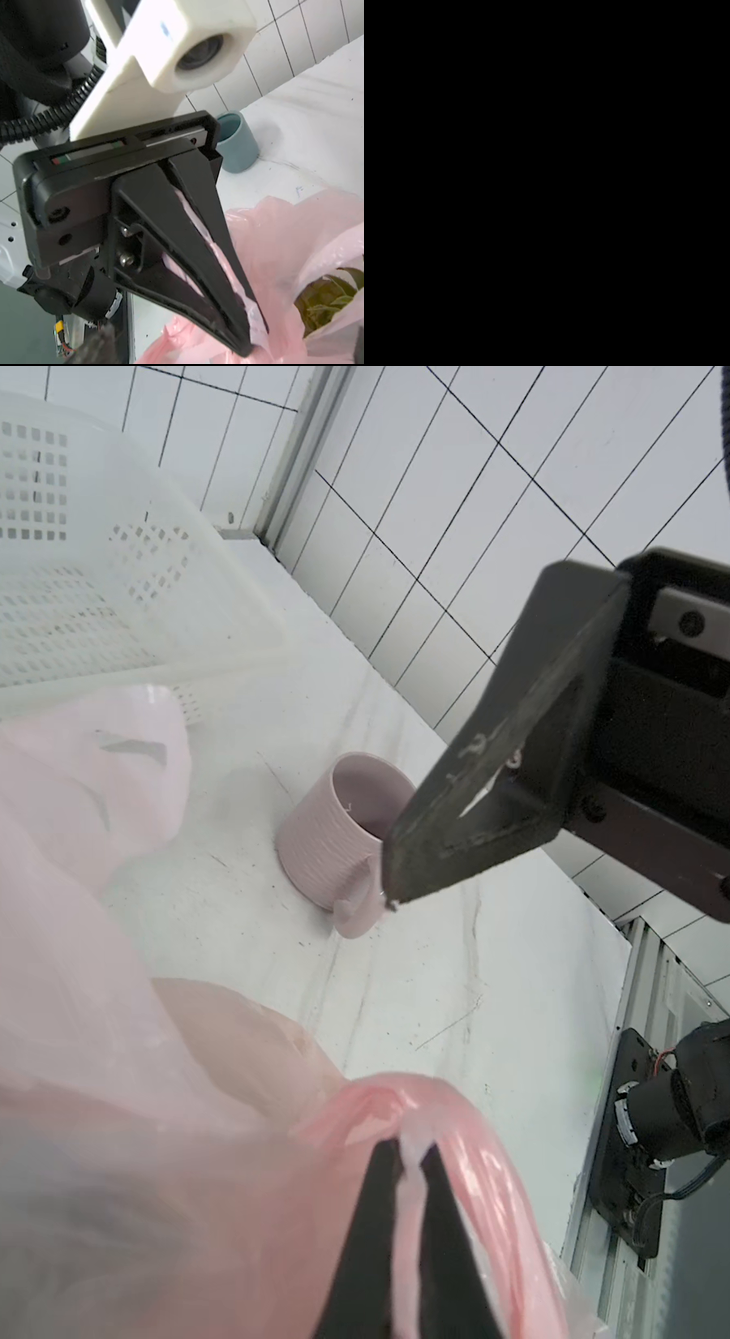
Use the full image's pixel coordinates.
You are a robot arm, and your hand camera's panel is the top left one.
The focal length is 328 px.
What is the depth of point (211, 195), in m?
0.151
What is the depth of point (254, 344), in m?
0.127
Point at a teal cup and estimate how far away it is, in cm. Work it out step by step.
Location: (235, 143)
Opposite edges: (225, 113), (245, 170)
Size in pixels = sqrt((245 - 225)^2 + (170 - 113)^2) = 60 px
Real size ≈ 9.7 cm
Depth = focal length * real size / size in pixels = 328 * 9.7 / 60 = 53.0 cm
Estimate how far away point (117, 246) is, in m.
0.155
